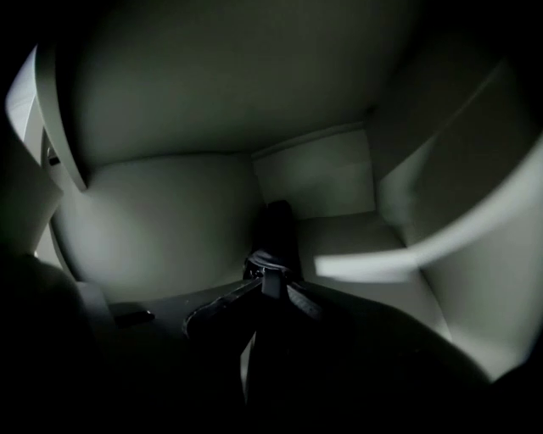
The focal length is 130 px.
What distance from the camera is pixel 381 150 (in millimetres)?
173

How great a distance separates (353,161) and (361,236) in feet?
0.560

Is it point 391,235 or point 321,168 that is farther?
point 321,168

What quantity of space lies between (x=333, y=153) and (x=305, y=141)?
2.79 inches

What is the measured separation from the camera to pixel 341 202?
11.67 inches

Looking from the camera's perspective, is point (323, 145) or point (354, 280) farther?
point (323, 145)

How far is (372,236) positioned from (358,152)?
187mm

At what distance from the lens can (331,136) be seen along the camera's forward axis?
0.832 ft

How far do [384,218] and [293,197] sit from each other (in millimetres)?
224

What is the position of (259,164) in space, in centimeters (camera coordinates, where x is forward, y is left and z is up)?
(34.6, 3.9, 14.1)

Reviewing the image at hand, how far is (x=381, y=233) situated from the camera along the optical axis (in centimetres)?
18.7

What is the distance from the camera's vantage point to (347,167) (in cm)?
26.3

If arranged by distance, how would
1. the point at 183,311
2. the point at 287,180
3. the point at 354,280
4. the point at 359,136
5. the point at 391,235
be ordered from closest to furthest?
the point at 183,311 < the point at 354,280 < the point at 391,235 < the point at 359,136 < the point at 287,180

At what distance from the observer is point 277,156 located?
1.047ft

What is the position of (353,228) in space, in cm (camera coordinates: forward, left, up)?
(23.6, -16.4, -2.8)

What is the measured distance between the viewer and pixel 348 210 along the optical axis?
294 mm

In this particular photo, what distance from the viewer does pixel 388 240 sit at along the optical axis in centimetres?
16.5

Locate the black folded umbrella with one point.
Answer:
(277, 230)
